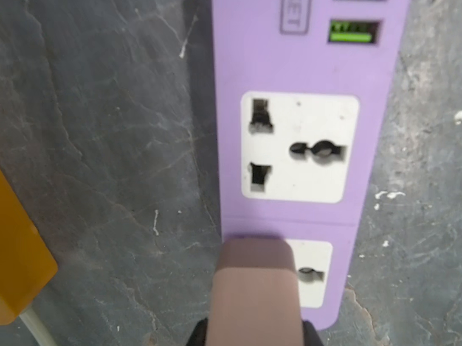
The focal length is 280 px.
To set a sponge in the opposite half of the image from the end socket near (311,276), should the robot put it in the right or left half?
left
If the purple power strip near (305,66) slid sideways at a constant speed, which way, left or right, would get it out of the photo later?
left
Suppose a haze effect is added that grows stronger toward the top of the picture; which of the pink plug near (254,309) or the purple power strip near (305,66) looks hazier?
the purple power strip
